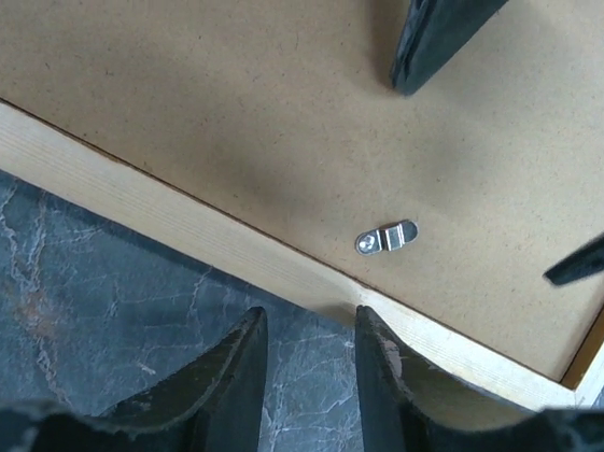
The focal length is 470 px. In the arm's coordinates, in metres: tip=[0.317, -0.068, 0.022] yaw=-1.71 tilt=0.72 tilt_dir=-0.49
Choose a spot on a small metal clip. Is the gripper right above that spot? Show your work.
Small metal clip: pixel (394, 236)
Going straight down, the gripper lands at: (309, 317)
Gap right in the picture ≈ 0.032 m
Gap up in the picture ≈ 0.025 m
Picture right, in the arm's axes = (cos(yaw), sin(yaw)) = (cos(-1.71), sin(-1.71)) = (-0.139, -0.990)
Picture up, in the arm's axes = (-sin(yaw), cos(yaw)) = (0.990, -0.139)
Move = gap right × picture right + gap up × picture up = 0.032 × (-0.139, -0.990) + 0.025 × (0.990, -0.139) = (0.020, -0.035) m
Goal = tip + move = (0.317, -0.068) + (0.020, -0.035) = (0.337, -0.103) m
Length of the move = √(0.020² + (-0.035)²) = 0.040 m
Lined up (within 0.02 m)? 0.040 ≥ 0.02, so no
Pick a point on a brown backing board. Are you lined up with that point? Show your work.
Brown backing board: pixel (226, 92)
Going straight down, the gripper lands at: (309, 317)
Gap right in the picture ≈ -0.023 m
Gap up in the picture ≈ 0.069 m
Picture right, in the arm's axes = (cos(yaw), sin(yaw)) = (cos(-1.71), sin(-1.71)) = (-0.139, -0.990)
Picture up, in the arm's axes = (-sin(yaw), cos(yaw)) = (0.990, -0.139)
Move = gap right × picture right + gap up × picture up = -0.023 × (-0.139, -0.990) + 0.069 × (0.990, -0.139) = (0.072, 0.013) m
Goal = tip + move = (0.317, -0.068) + (0.072, 0.013) = (0.389, -0.055) m
Length of the move = √(0.072² + 0.013²) = 0.073 m
Lined up (within 0.02 m)? 0.073 ≥ 0.02, so no
